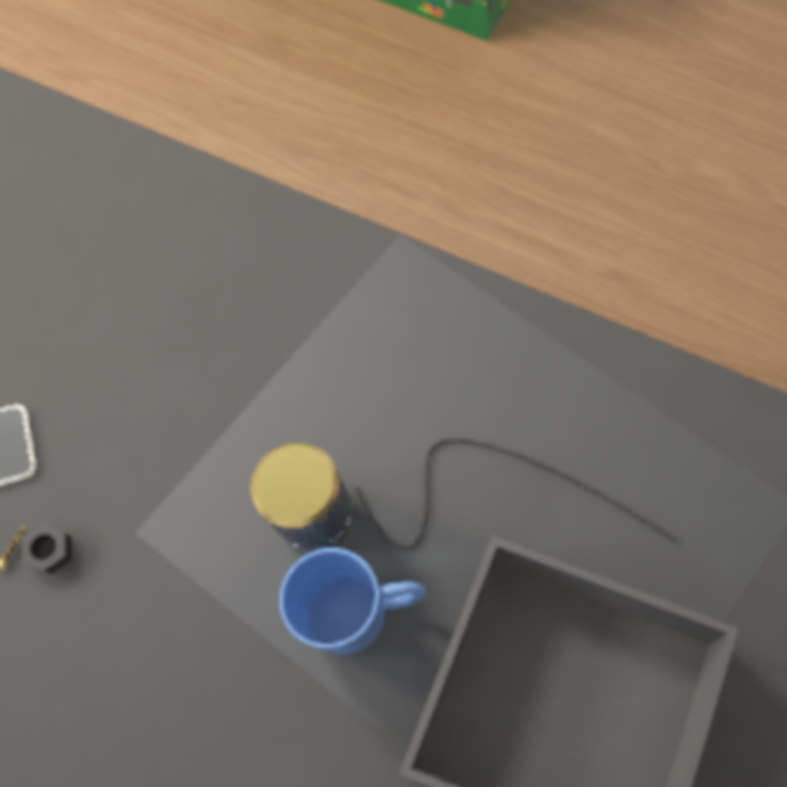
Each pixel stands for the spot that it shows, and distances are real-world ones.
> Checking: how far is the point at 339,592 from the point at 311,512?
12 cm
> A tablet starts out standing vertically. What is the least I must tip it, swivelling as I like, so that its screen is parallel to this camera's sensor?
68°
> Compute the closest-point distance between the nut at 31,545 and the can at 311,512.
19 cm
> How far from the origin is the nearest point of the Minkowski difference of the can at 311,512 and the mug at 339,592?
2 cm
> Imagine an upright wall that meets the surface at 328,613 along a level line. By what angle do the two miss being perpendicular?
0°
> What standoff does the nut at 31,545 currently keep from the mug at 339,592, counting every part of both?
23 cm
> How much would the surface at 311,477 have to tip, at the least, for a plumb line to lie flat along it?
90°
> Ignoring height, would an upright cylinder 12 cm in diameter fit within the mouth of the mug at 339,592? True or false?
false
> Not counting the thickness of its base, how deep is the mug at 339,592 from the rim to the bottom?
10 cm
